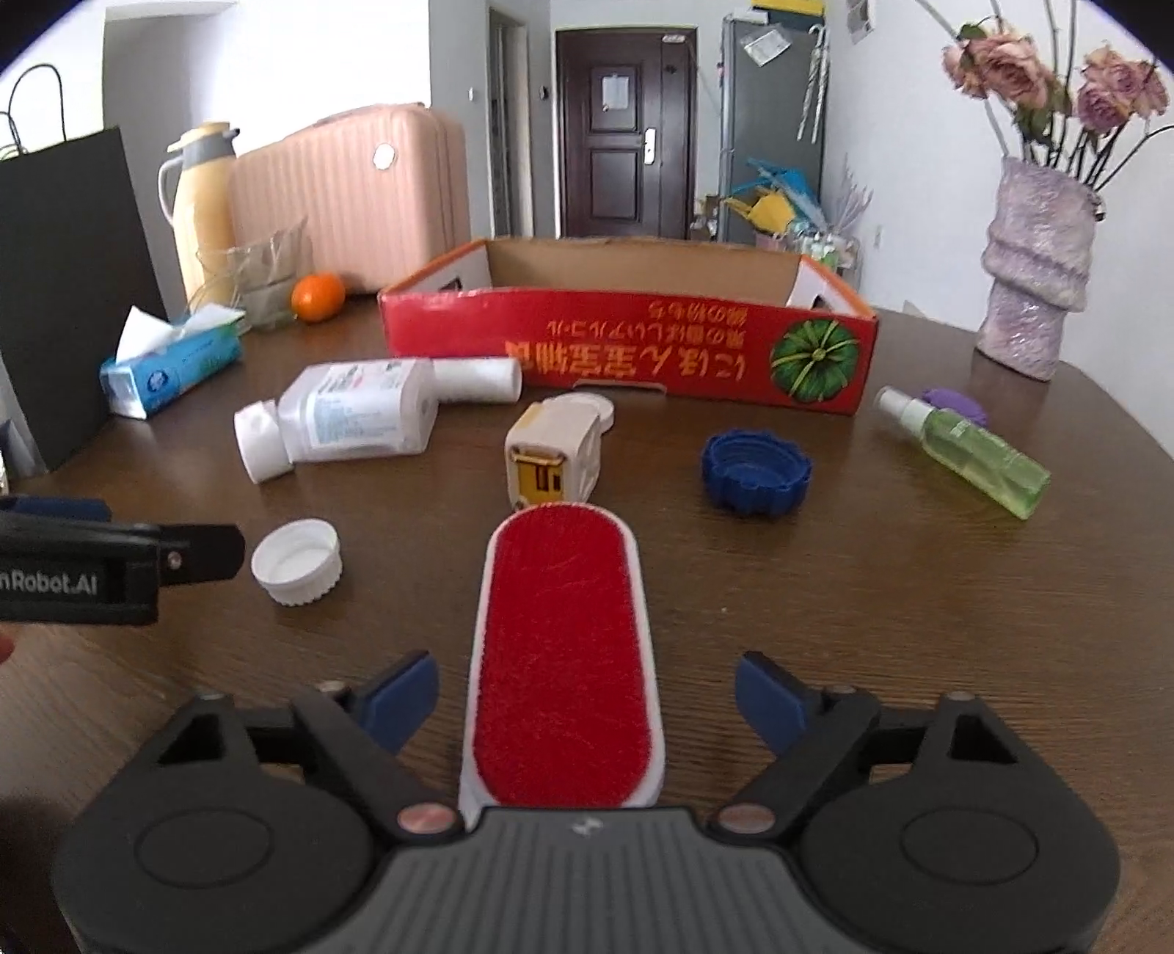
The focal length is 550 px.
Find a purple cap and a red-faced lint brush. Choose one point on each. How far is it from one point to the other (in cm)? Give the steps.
Purple cap: at (943, 395), depth ≈ 33.1 cm
Red-faced lint brush: at (564, 707), depth ≈ 14.3 cm
Difference across the image ≈ 30.4 cm
Depth difference = 33.1 - 14.3 = 18.8 cm
Straight-line distance = √(difference across the image² + depth difference²) = √(30.4² + 18.8²) = 35.7 cm
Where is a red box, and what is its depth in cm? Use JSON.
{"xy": [695, 319], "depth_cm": 30.9}
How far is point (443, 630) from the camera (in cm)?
20.1
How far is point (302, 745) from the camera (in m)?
0.08
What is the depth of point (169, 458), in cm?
31.7
